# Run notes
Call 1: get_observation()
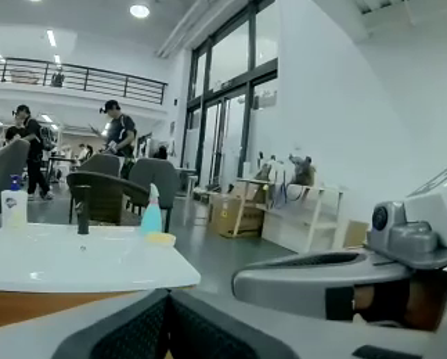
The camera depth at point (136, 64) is 18 feet.
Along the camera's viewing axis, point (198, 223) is 9 feet out.
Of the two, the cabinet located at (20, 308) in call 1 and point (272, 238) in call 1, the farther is point (272, 238) in call 1.
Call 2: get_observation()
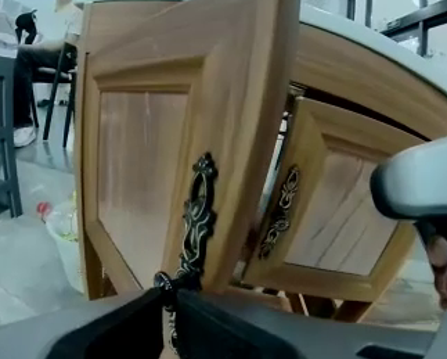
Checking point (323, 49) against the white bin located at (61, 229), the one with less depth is point (323, 49).
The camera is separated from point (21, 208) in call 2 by 2 feet.
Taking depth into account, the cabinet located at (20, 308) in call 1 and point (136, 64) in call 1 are 22 feet apart.
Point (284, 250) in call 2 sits 1 foot from the camera.
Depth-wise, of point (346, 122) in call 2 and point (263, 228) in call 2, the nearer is point (346, 122) in call 2.
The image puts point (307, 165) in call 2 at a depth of 1 foot.
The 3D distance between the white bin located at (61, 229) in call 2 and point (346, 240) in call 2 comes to 2 feet.
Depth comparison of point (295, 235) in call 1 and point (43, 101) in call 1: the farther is point (43, 101) in call 1.
